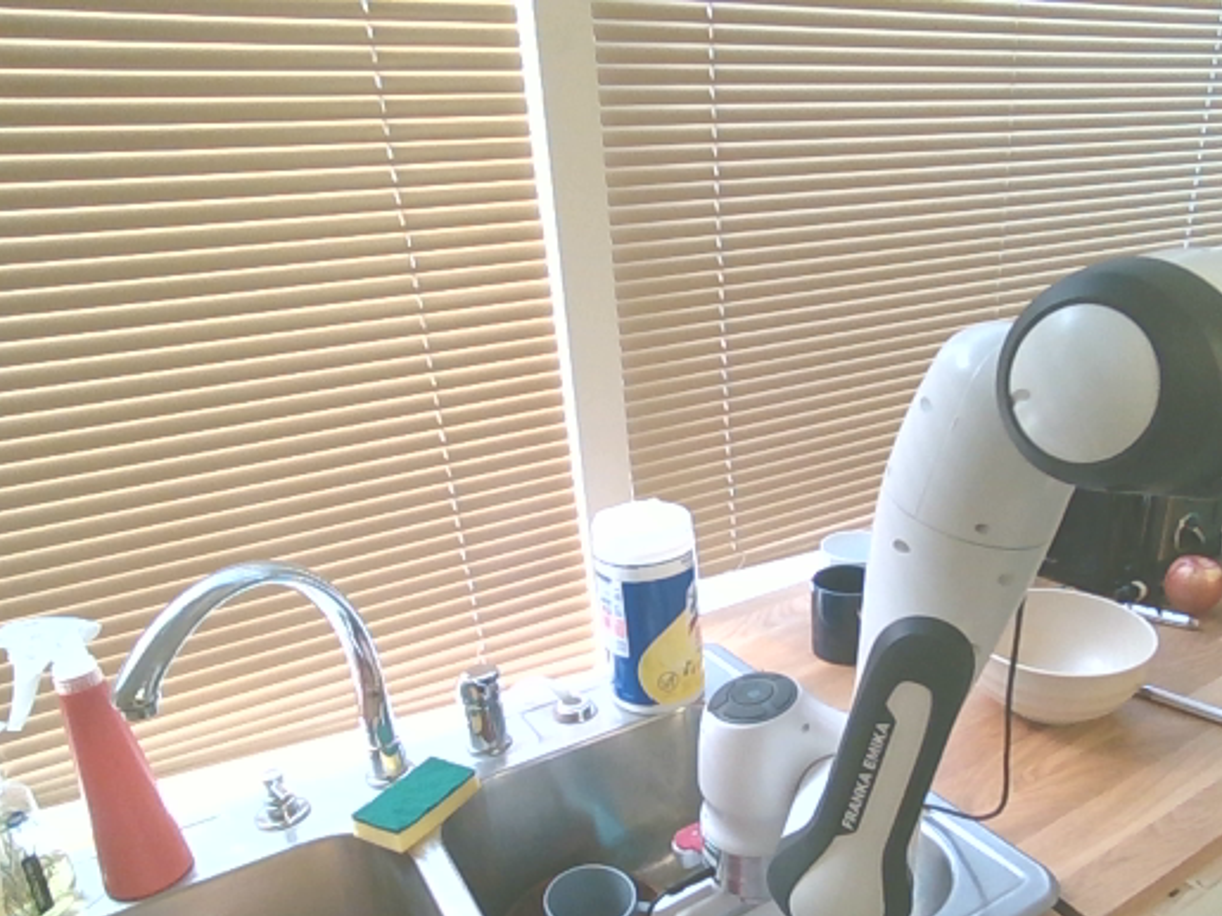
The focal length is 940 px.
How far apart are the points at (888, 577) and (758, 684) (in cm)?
20.6
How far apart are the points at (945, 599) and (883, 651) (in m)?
0.046
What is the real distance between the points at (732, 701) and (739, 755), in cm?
4.1
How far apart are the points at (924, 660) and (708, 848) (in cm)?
30.8
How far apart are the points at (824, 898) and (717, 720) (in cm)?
15.5
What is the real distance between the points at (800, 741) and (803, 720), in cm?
1.6
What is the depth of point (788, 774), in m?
0.701
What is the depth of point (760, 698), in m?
0.701
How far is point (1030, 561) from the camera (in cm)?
53.8
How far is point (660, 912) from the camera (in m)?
0.751
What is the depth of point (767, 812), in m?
0.712
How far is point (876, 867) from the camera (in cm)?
61.2
